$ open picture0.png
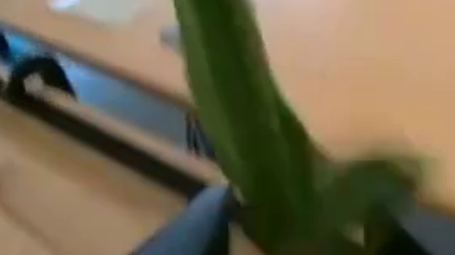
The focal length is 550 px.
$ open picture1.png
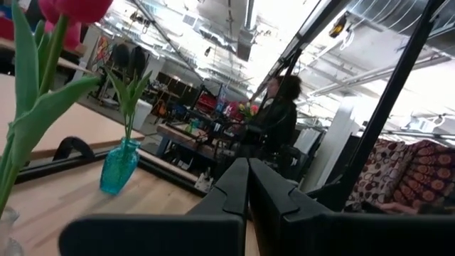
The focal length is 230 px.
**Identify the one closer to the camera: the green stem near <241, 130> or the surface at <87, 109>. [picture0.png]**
green stem near <241, 130>

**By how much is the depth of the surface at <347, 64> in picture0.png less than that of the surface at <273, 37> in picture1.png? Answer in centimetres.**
379

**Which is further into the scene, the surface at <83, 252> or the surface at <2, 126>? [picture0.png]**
surface at <2, 126>

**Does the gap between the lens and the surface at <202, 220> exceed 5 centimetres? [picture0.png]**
yes

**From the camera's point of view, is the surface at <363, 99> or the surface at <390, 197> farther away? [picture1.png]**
surface at <363, 99>

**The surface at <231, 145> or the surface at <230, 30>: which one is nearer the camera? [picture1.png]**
surface at <231, 145>

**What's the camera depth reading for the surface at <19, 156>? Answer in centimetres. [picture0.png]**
58

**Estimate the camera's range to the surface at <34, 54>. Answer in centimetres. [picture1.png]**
18

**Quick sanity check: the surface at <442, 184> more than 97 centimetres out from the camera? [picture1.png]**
yes

